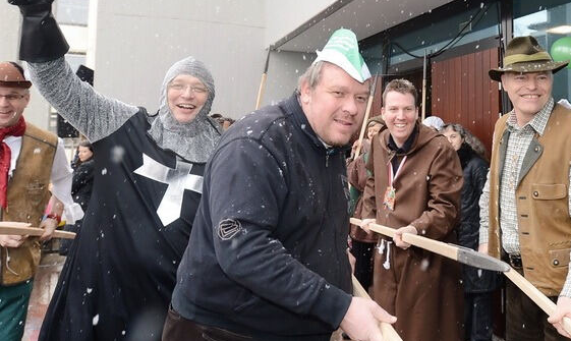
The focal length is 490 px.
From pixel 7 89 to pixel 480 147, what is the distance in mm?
3547

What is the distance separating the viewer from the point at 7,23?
9.39m

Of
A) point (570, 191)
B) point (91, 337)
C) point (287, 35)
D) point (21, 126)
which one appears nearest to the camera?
point (570, 191)

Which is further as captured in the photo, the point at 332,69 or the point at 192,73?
the point at 192,73

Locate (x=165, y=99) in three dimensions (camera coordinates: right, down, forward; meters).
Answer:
(-0.62, -0.37, 2.66)

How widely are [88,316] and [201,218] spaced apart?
123cm

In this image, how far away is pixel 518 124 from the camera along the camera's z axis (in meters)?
2.26

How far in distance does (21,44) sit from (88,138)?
54cm

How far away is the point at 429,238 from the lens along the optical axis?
257 centimetres

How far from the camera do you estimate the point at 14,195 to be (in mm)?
3039

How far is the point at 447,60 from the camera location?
526 cm

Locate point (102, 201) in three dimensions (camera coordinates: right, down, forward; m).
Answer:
(-0.92, 0.16, 2.63)

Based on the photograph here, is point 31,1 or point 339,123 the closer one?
point 339,123

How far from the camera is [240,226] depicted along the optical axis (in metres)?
1.46

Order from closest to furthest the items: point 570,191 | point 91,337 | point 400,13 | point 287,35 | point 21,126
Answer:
point 570,191 → point 91,337 → point 21,126 → point 400,13 → point 287,35

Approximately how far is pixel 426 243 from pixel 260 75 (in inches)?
264

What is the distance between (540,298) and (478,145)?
2.65m

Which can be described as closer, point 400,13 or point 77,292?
point 77,292

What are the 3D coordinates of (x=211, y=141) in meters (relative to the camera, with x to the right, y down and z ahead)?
(-0.39, -0.15, 2.70)

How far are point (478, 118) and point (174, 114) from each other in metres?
3.27

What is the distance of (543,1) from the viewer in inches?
155

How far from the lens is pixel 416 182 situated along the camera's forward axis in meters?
2.90

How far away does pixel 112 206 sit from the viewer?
102 inches
